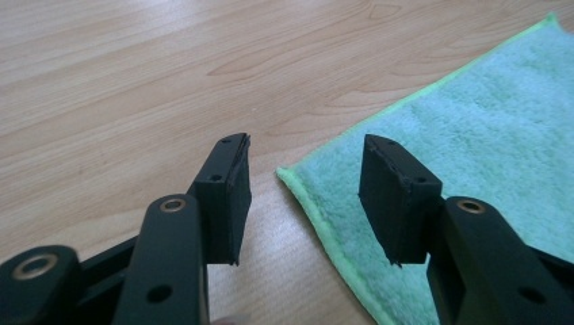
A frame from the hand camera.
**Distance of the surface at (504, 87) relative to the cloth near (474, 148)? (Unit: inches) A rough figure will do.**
~2 inches

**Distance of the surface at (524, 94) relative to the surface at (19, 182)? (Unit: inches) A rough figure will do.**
~11 inches

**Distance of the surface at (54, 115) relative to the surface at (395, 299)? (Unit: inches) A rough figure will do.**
~7 inches

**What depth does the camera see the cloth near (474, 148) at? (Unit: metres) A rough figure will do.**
~0.16 metres

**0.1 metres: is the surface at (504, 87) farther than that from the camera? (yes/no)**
Yes

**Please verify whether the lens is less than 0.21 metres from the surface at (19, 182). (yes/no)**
Yes

